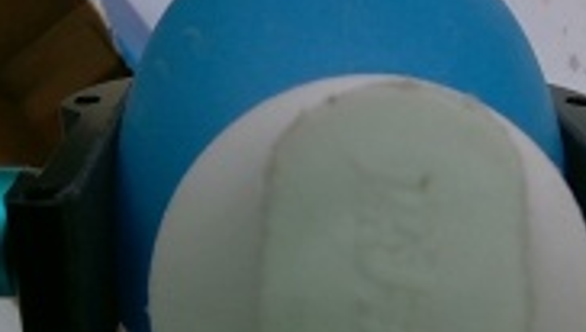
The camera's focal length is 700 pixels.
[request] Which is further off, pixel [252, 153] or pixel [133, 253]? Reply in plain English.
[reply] I'd go with pixel [133, 253].
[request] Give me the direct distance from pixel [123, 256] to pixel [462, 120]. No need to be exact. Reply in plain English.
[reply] That's roughly 5 centimetres.
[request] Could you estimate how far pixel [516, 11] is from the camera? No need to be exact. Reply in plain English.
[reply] Roughly 44 centimetres.
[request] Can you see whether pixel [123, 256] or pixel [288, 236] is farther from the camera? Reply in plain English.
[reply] Pixel [123, 256] lies farther out.
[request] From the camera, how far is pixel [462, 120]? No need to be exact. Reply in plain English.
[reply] It's 6 centimetres away.
